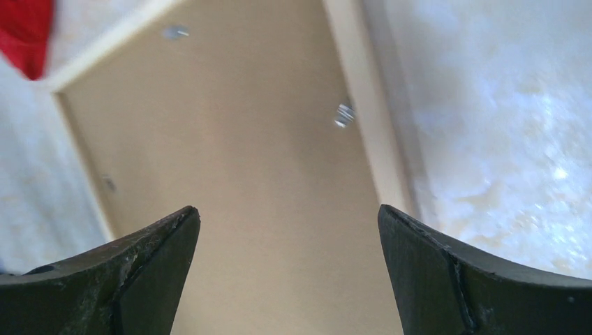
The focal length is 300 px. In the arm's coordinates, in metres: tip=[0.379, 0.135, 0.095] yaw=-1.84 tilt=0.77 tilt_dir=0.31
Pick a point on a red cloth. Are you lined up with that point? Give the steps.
Red cloth: pixel (25, 14)
Going straight down, the gripper lands at: (340, 175)
Offset right in the picture ≈ -0.328 m
Offset up in the picture ≈ 0.133 m
Picture right, in the arm's axes = (cos(yaw), sin(yaw)) = (cos(-1.84), sin(-1.84)) = (-0.266, -0.964)
Picture up, in the arm's axes = (-sin(yaw), cos(yaw)) = (0.964, -0.266)
Move = offset right × picture right + offset up × picture up = -0.328 × (-0.266, -0.964) + 0.133 × (0.964, -0.266) = (0.215, 0.281) m
Target = tip + move = (0.379, 0.135) + (0.215, 0.281) = (0.594, 0.416) m
Distance to move = √(0.215² + 0.281²) = 0.354 m
Lined up (within 0.02 m)? 0.354 ≥ 0.02, so no
